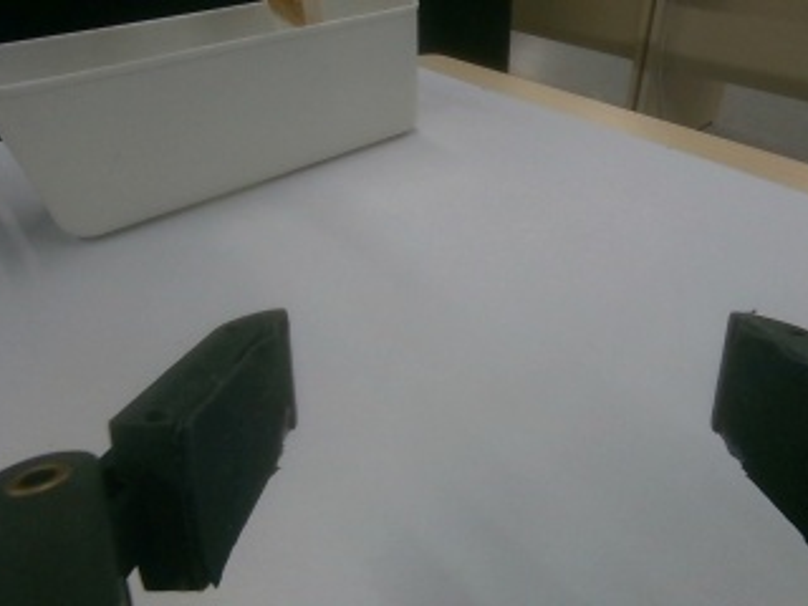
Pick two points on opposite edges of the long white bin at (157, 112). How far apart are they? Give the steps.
Actual size ~ 25.9 cm
Edge pixels: (9, 146), (415, 80)
Size in the image = sqrt((415 - 9)**2 + (146 - 80)**2) = 411 px
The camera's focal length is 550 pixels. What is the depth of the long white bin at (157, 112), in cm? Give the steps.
Depth = focal length * actual size / size in the image = 550 * 25.9 / 411 = 34.7 cm
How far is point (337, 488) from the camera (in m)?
0.203
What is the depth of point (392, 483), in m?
0.204
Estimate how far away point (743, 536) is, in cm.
18.4
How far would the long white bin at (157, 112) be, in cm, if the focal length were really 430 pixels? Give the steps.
Depth = focal length * actual size / size in the image = 430 * 25.9 / 411 = 27.1 cm
